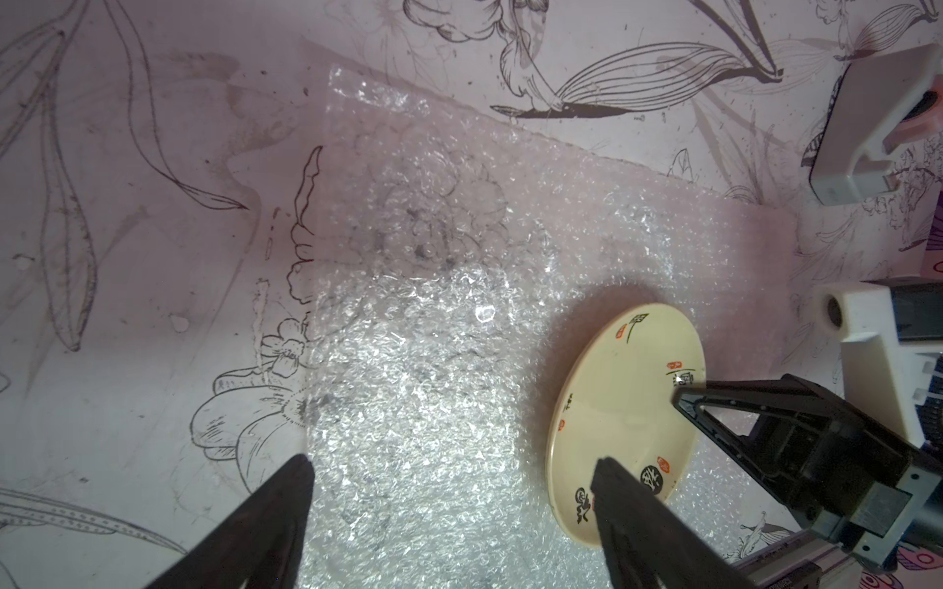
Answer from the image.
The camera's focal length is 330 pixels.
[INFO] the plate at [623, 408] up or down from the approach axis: Down.
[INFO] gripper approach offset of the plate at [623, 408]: 11 cm.
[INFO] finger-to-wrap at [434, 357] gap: 8 cm.
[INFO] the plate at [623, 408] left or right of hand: Right.
